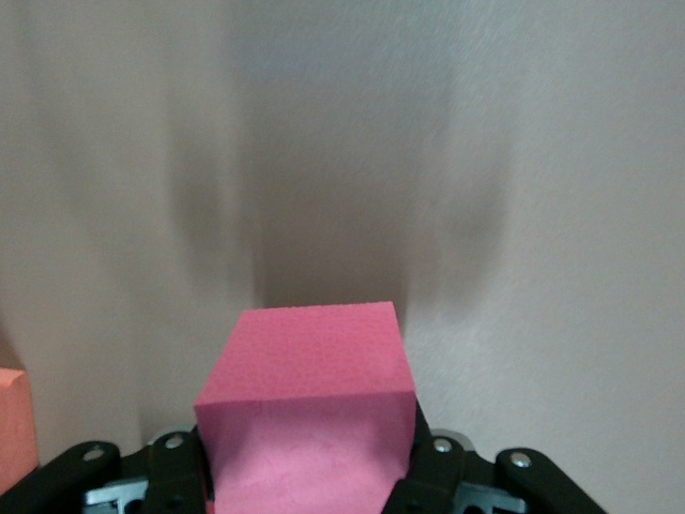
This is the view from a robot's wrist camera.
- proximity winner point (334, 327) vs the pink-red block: The pink-red block
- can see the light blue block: Nope
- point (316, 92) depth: 6.8in
